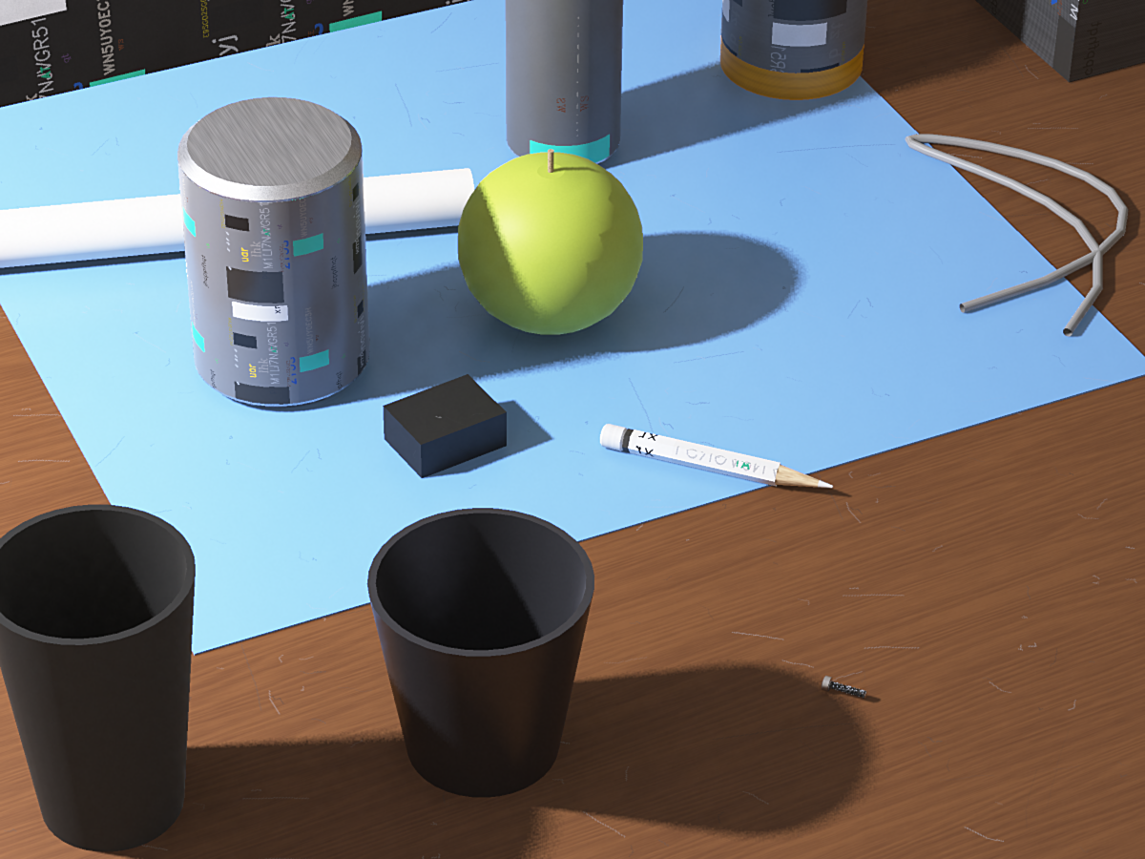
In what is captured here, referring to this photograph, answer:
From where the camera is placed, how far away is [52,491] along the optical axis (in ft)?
4.154

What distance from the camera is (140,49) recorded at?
6.257 feet

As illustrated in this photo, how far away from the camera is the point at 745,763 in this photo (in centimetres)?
114.7

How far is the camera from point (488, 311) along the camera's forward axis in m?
1.338

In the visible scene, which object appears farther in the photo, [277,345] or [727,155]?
[727,155]

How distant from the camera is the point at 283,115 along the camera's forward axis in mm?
1281

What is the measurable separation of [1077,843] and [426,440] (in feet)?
1.029

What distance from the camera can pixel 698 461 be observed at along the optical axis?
1.274 metres

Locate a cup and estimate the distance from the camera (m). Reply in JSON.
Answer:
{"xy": [106, 687], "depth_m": 1.050}

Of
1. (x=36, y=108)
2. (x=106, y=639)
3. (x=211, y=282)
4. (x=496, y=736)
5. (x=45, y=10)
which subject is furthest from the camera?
(x=45, y=10)

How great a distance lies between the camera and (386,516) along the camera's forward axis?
1.254 m

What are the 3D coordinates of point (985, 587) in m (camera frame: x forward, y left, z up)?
(1.225, -0.160, -0.061)

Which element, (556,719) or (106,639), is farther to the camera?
(556,719)

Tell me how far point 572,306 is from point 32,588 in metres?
0.309

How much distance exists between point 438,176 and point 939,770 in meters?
0.398

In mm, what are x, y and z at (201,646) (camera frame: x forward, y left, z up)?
(1192, 140, -82)

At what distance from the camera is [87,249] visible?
1377 mm

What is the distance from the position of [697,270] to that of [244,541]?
26.2cm
